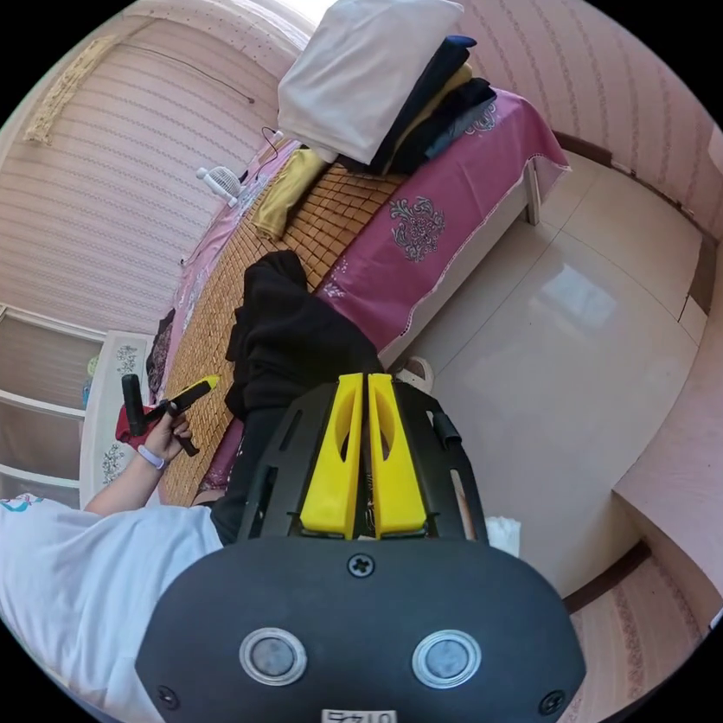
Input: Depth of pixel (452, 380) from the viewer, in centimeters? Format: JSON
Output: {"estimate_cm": 76.2}
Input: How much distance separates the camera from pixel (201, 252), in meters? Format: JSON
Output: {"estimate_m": 1.326}
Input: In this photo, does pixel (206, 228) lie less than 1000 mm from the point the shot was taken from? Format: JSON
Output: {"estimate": false}
